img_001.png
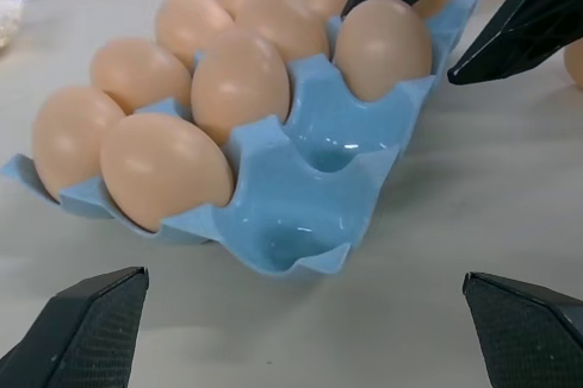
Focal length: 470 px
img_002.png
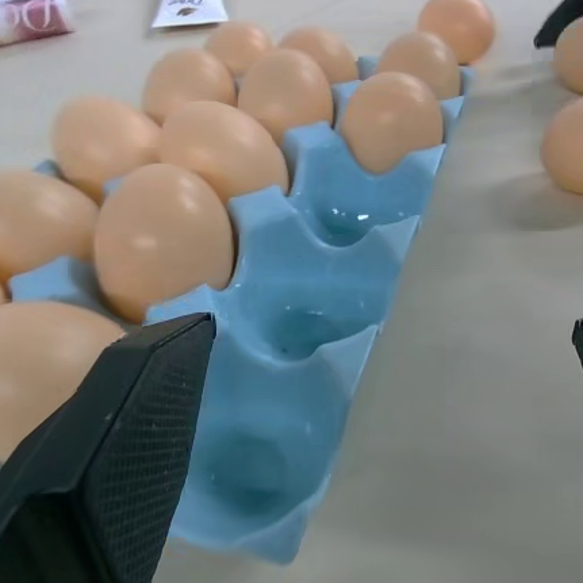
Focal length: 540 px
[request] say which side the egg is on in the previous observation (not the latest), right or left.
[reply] left
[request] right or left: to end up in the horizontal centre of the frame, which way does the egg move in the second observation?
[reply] left
